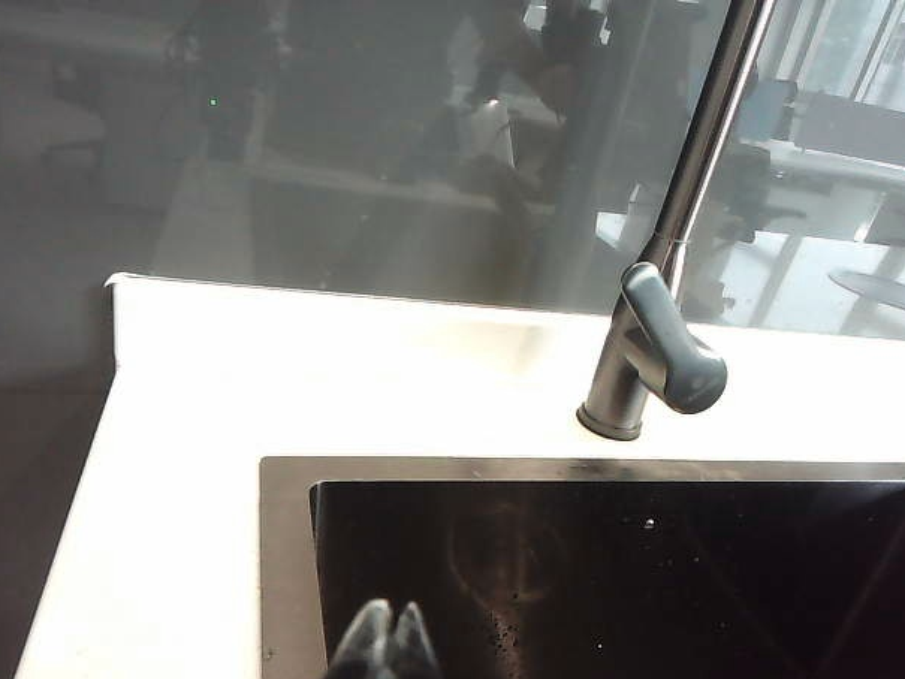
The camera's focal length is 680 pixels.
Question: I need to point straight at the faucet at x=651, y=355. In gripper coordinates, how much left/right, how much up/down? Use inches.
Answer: right by 4.8, down by 4.6

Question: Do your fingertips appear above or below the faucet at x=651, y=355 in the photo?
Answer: below

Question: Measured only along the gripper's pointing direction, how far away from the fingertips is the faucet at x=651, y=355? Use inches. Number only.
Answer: 11.8

